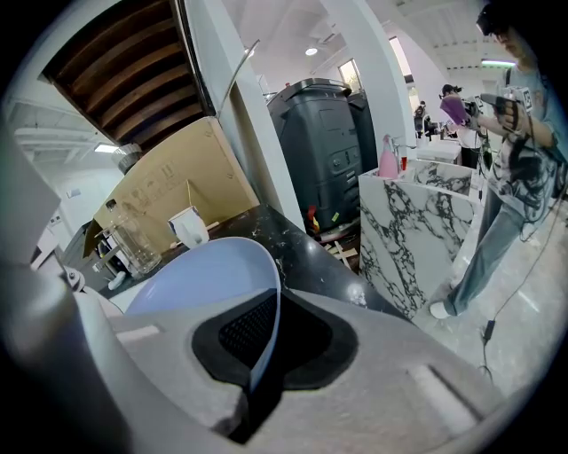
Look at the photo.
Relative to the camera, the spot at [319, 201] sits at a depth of 80.3 cm.
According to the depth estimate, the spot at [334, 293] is 11.8 cm from the camera.
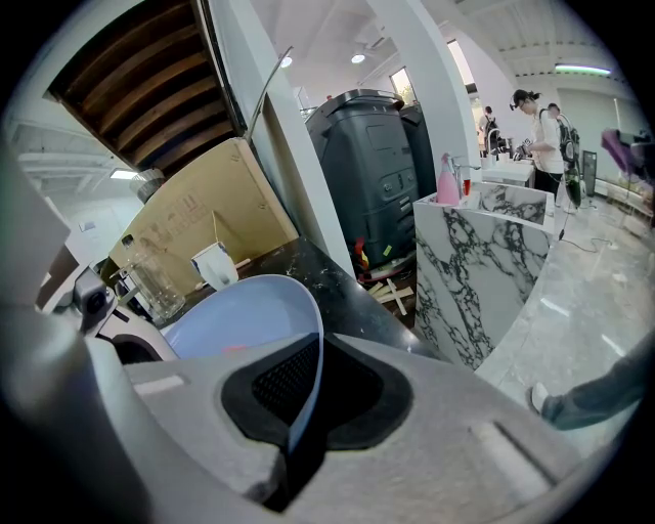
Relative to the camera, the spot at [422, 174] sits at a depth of 85.4 cm.
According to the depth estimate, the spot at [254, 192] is 32.4 cm from the camera.
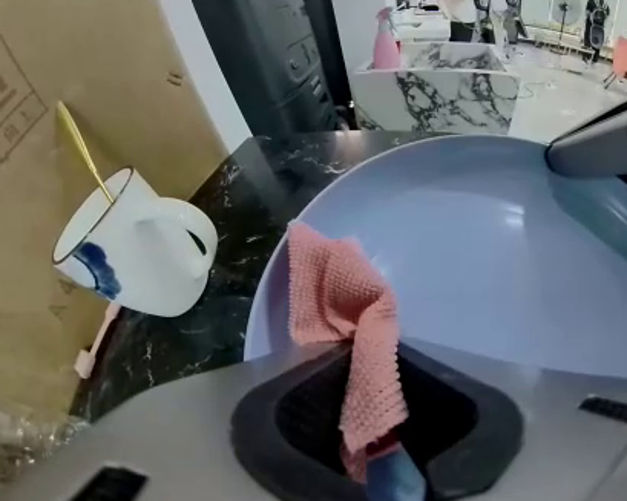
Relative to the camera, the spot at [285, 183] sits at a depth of 22.1 cm.
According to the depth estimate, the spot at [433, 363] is 7.3 cm from the camera.
